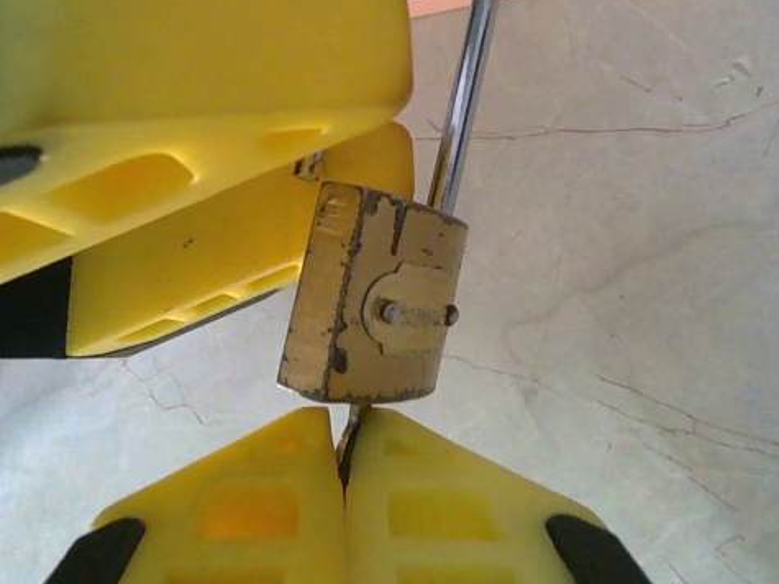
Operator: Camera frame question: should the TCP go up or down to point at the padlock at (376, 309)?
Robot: up
